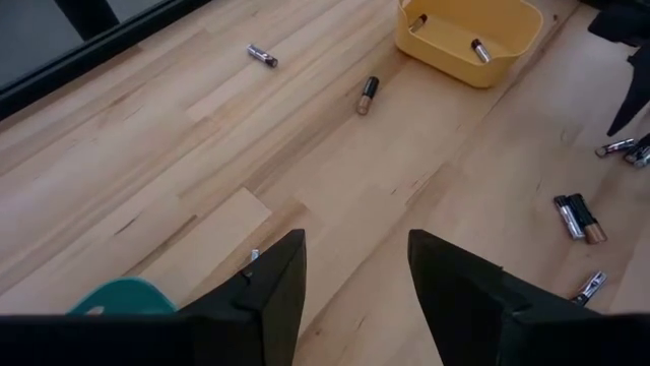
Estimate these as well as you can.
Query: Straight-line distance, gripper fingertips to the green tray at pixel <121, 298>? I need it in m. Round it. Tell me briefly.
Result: Estimated at 0.21 meters.
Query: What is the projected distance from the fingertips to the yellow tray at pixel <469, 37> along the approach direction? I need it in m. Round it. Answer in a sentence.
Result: I'd say 0.37 meters.
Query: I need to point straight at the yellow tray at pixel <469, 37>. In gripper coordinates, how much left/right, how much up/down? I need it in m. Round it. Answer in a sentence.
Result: You'd move 0.18 meters to the right and 0.09 meters up.
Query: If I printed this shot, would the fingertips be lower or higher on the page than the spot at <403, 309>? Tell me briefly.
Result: In the shot, the fingertips appear higher than the spot at <403, 309>.
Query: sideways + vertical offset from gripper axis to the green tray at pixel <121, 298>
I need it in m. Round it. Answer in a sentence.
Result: The sideways and vertical offset from the gripper's axis to the green tray at pixel <121, 298> is 0.16 meters to the left and 0.10 meters down.
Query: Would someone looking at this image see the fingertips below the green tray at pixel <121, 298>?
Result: No.
